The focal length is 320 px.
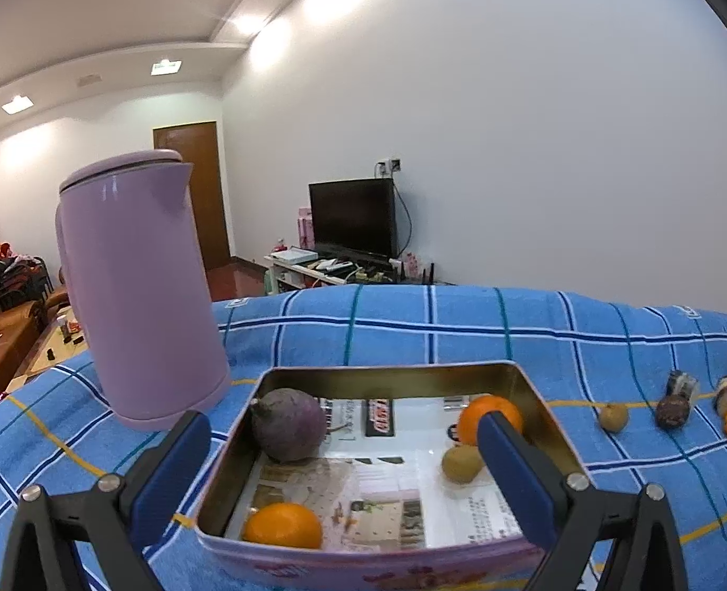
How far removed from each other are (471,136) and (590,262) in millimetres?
760

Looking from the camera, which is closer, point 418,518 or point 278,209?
point 418,518

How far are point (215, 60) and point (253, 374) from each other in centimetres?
419.9

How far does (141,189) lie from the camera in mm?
181

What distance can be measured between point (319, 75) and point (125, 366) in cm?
245.0

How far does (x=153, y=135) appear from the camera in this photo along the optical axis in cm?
307.5

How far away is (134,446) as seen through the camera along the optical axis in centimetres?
19.4

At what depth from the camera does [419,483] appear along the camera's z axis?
7.00 inches

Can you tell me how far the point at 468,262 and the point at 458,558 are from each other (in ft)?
5.002

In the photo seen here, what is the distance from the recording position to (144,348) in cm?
20.6

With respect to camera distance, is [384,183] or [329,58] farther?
[329,58]

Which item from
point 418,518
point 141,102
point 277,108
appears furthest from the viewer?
point 141,102

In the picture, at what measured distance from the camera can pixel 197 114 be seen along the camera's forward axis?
337.1 centimetres

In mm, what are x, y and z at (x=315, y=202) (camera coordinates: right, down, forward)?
(-324, -639, 2127)

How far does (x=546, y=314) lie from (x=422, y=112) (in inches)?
59.93

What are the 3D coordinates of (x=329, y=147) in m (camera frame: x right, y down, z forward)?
(-0.228, -1.052, 2.110)

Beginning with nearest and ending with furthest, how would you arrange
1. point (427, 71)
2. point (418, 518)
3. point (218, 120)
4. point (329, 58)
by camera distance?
point (418, 518), point (427, 71), point (329, 58), point (218, 120)

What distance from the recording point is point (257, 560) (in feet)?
0.322

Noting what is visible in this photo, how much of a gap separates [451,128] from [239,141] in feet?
9.332

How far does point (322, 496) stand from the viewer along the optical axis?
0.170 metres

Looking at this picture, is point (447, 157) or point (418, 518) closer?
point (418, 518)

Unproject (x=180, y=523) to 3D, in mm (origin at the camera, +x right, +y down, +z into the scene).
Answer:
(-110, 137, 135)

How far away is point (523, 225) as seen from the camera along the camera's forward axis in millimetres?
1253
